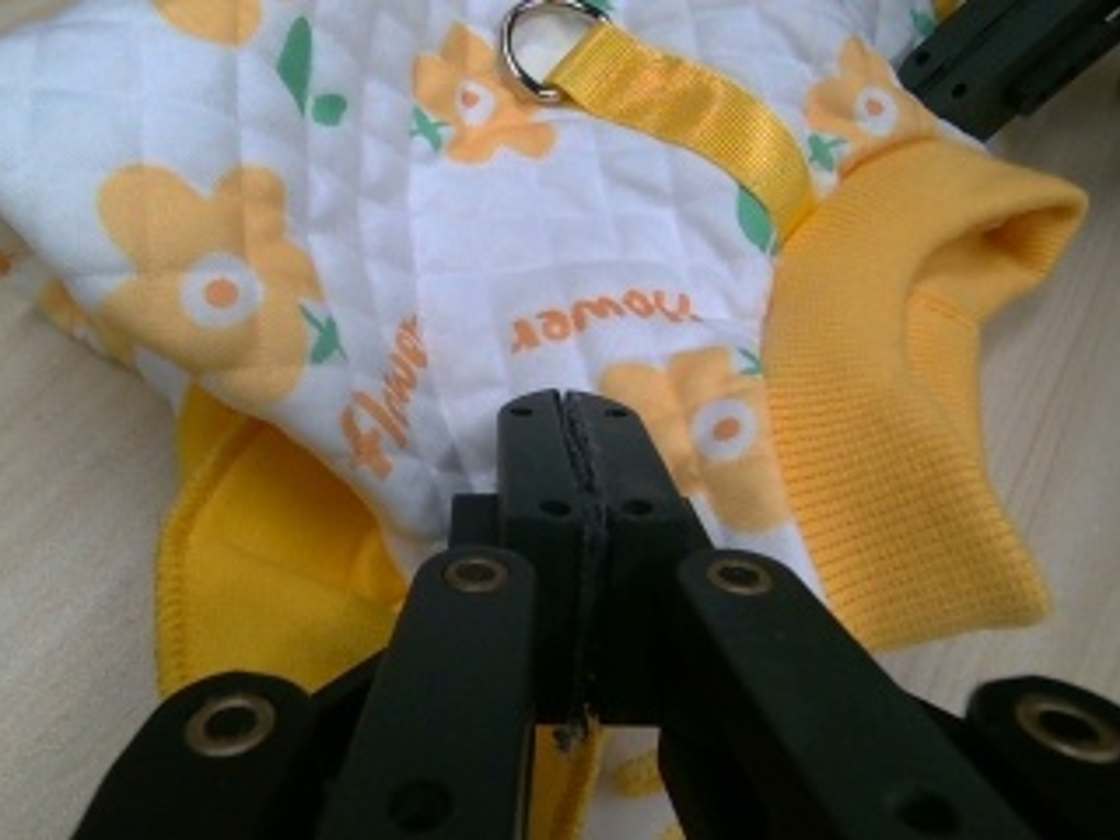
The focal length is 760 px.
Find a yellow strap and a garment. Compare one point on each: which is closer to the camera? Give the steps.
Yellow strap: at (642, 89), depth: about 14.2 cm
Garment: at (365, 246), depth: about 11.2 cm
Compare the depths: 11.2 < 14.2
Closer: garment
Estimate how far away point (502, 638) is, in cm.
6.3
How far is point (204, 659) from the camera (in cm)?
8.8
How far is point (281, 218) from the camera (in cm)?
9.5
